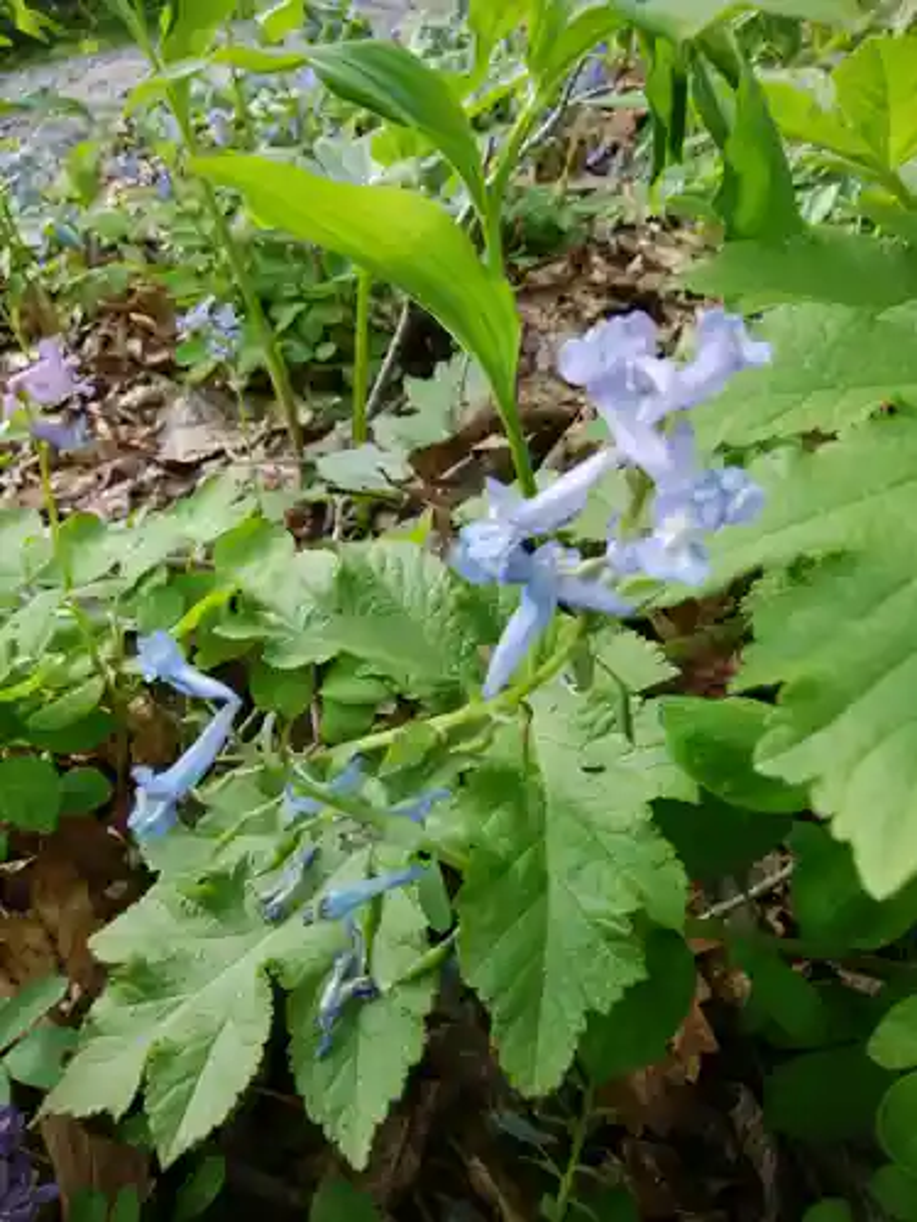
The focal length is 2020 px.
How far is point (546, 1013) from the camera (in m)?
0.296
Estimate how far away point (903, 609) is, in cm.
27.7
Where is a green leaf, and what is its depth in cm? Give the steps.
Position in the image: (556, 890)
Edges: (546, 1091), (566, 695)
Size in the image = sqrt((566 - 546)^2 + (1091 - 695)^2) = 397 px
Physical size: about 6.0 cm
Distance = focal length * physical size / size in the image = 2020 * 6.0 / 397 = 30.5 cm
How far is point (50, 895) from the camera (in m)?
0.416
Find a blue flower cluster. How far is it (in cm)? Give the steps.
Position in the image: (644, 448)
Edges: (487, 697), (732, 316)
Size in the image = sqrt((732 - 487)^2 + (697 - 316)^2) = 453 px
Physical size: about 5.9 cm
Distance = focal length * physical size / size in the image = 2020 * 5.9 / 453 = 26.3 cm
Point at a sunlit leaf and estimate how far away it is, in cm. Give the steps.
Position in the image: (387, 250)
Edges: (199, 157), (517, 331)
Size in the image = sqrt((517 - 199)^2 + (331 - 157)^2) = 362 px
Physical size: about 5.7 cm
Distance = focal length * physical size / size in the image = 2020 * 5.7 / 362 = 31.8 cm
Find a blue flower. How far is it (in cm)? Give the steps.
Position in the image: (656, 377)
Edges: (592, 397), (769, 345)
Size in the image = sqrt((769 - 592)^2 + (397 - 345)^2) = 184 px
Physical size: about 2.4 cm
Distance = focal length * physical size / size in the image = 2020 * 2.4 / 184 = 26.3 cm
